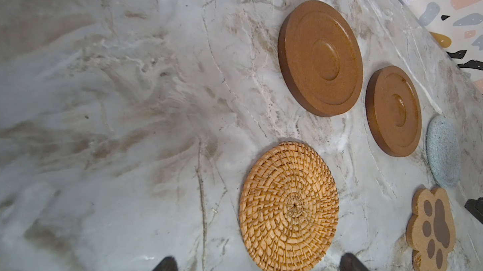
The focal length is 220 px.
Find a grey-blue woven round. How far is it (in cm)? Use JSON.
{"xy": [441, 146], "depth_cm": 34.6}
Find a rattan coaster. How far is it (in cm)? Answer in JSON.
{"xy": [289, 204], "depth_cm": 19.0}
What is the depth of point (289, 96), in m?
0.208
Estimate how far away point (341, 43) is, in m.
0.240
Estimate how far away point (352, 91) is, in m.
0.239
